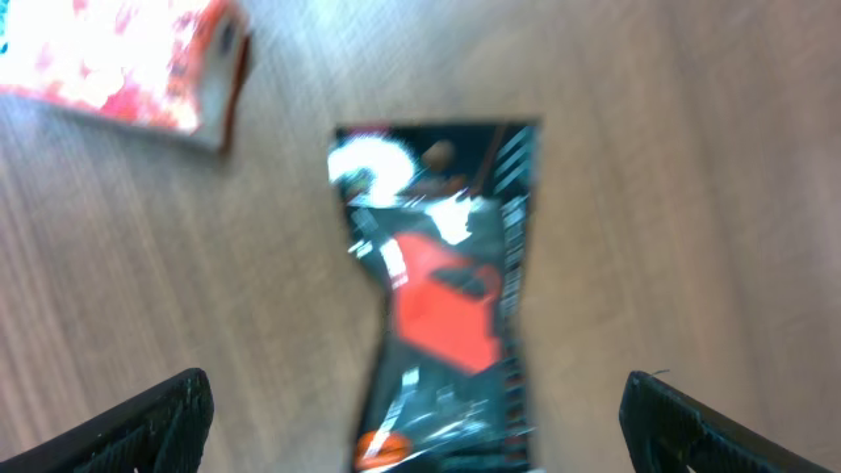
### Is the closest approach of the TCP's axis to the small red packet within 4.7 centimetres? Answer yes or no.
No

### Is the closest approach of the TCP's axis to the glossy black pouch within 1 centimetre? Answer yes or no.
No

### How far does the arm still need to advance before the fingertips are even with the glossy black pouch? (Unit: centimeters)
Around 9.0 centimetres

